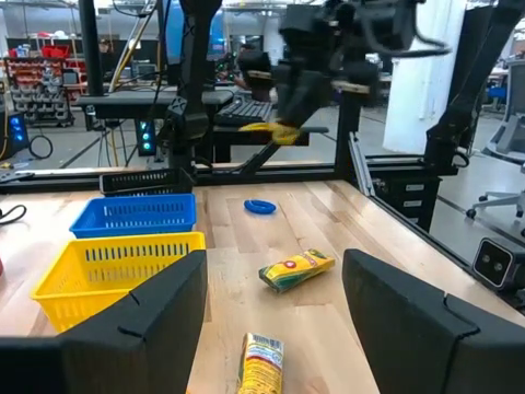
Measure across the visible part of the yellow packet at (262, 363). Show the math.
True size ≈ 3.2 cm
Opposite edges: (241, 363), (281, 364)
Apparent size = √((281 - 241)² + (364 - 363)²) = 40 px
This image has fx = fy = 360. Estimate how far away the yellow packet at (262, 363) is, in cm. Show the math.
Distance from the camera = focal length × true size / apparent size = 360 × 3.2 / 40 = 28.8 cm
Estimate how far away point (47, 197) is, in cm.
69.2
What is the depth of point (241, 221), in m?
0.585
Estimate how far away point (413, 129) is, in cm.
354.9
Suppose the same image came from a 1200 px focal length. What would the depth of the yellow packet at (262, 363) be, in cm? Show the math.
Distance from the camera = focal length × true size / apparent size = 1200 × 3.2 / 40 = 96.0 cm
